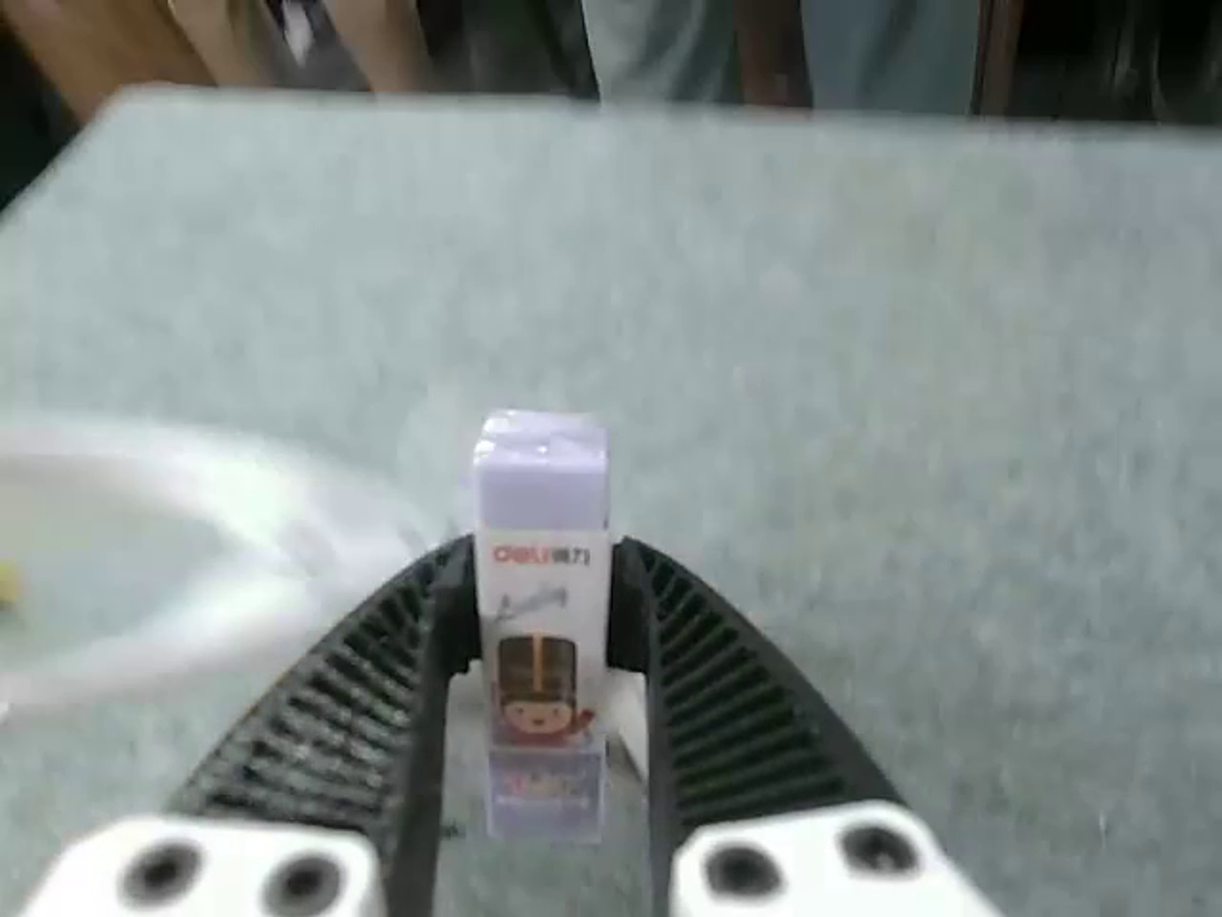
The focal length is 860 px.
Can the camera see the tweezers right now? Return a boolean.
false

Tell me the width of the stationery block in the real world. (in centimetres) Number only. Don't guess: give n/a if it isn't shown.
2

